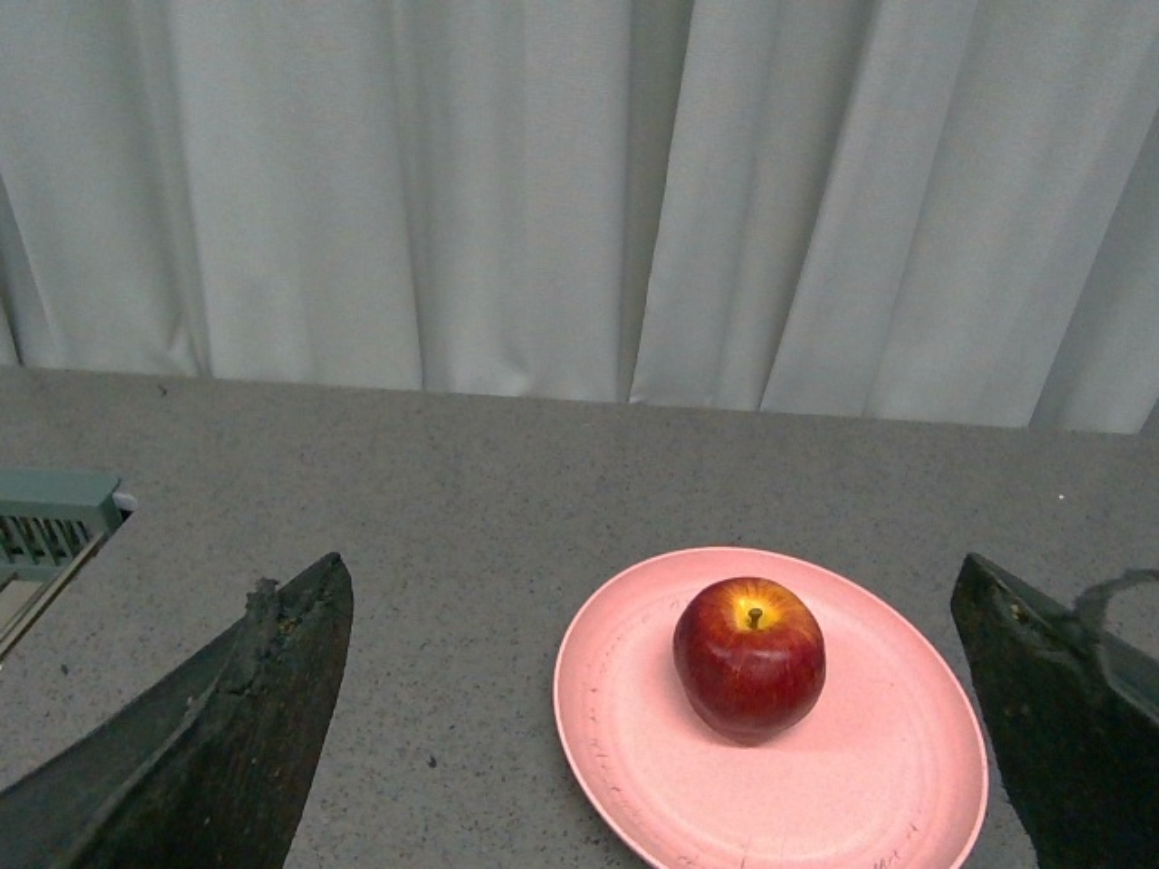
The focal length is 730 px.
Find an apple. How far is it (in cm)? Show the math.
Location: (752, 658)
Edges: (715, 584), (787, 728)
Size in pixels = sqrt((787 - 715)^2 + (728 - 584)^2) = 161 px
True size: about 7.9 cm
Distance = focal length * true size / size in pixels = 730 * 7.9 / 161 = 35.8 cm
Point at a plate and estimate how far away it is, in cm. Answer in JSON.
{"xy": [870, 781], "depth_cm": 37.3}
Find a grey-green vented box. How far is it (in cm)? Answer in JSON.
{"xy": [53, 516], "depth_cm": 54.0}
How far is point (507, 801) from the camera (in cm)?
35.9
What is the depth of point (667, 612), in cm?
45.8
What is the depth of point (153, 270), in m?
0.653
